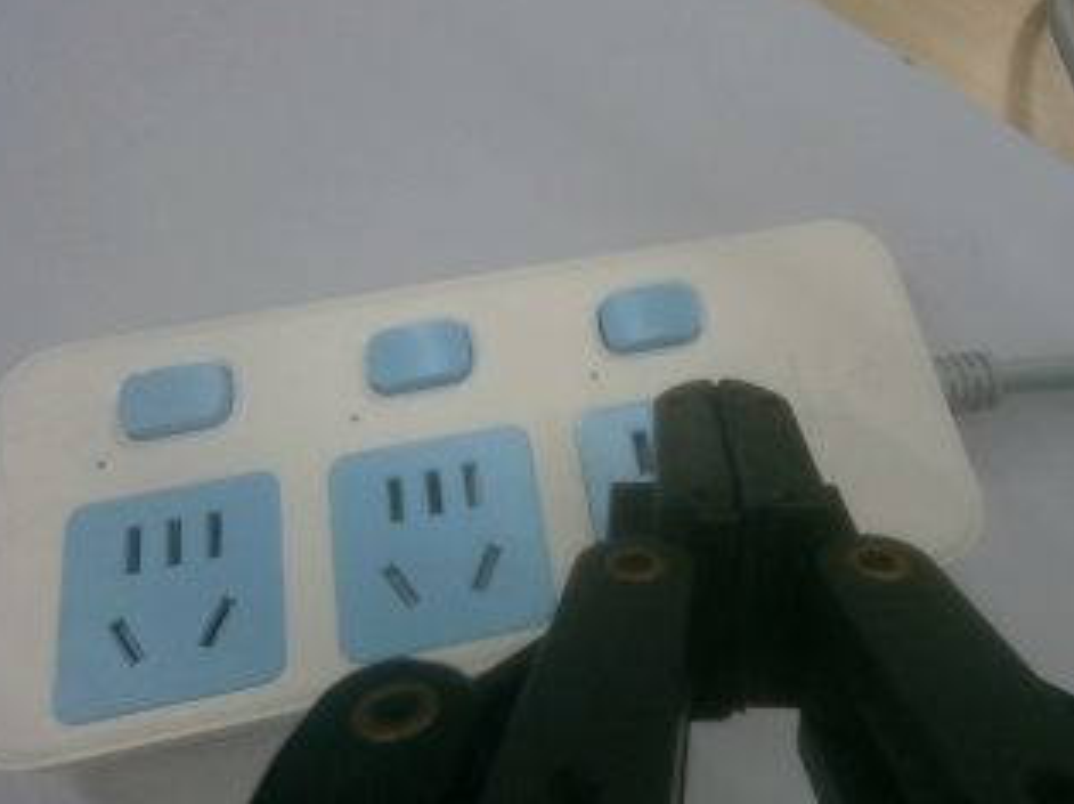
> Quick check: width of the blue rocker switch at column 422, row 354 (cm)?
1.2 centimeters
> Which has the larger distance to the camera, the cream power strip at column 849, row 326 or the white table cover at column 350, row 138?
the white table cover
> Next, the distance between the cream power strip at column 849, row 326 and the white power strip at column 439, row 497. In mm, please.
81 millimeters
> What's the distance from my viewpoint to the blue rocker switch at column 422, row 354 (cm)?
13.2 centimeters
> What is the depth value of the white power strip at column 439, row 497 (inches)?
4.9 inches
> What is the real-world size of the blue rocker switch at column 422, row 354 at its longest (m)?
0.018 meters
